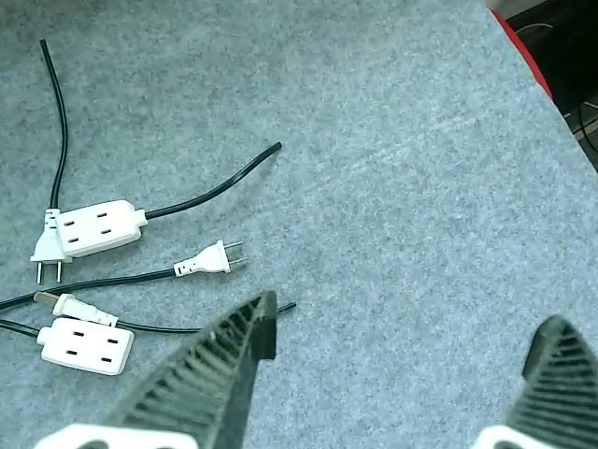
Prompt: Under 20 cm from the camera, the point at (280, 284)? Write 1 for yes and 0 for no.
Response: 0

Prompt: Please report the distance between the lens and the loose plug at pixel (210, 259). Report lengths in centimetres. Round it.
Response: Estimated at 31 cm.

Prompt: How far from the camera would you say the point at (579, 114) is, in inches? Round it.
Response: Roughly 48 in.

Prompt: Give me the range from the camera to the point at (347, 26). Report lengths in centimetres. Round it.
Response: The camera is 39 cm from the point at (347, 26).

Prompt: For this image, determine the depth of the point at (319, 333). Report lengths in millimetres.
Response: Its depth is about 325 mm.

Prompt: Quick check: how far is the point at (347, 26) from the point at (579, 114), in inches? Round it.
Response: About 44 in apart.

